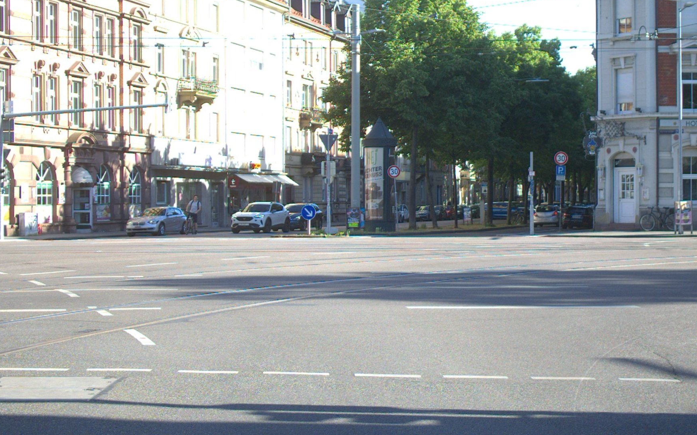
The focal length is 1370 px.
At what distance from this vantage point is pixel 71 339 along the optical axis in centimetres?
1320

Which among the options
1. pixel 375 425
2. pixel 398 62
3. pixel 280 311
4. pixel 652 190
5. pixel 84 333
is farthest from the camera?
pixel 398 62

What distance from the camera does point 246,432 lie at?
8.36m

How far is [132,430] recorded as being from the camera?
8.40m

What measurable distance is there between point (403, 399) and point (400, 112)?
61531 millimetres

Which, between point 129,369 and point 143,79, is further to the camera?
point 143,79

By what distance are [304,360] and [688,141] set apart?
48.1 m

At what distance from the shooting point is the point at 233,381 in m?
10.5

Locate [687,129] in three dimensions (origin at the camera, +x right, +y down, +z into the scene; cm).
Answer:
(1416, -367, 5732)

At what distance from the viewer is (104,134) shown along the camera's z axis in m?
69.4

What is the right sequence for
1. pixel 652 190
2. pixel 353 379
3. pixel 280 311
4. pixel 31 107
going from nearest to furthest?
pixel 353 379
pixel 280 311
pixel 652 190
pixel 31 107

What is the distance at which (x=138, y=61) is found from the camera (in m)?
73.7

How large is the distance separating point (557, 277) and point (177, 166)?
183ft

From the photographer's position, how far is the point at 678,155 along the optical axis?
5749 centimetres

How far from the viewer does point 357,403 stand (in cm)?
952

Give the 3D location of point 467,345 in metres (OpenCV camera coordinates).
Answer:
(1.13, 1.21, 13.12)

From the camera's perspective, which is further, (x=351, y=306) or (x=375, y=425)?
(x=351, y=306)

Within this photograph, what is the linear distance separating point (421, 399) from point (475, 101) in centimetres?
5961

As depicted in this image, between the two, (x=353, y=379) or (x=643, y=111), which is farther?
(x=643, y=111)

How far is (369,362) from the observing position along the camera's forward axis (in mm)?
11710

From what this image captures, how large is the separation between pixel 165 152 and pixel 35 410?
6863 centimetres

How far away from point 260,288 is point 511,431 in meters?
11.5

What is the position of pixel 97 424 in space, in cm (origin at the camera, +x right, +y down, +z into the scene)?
(-155, 127, 850)
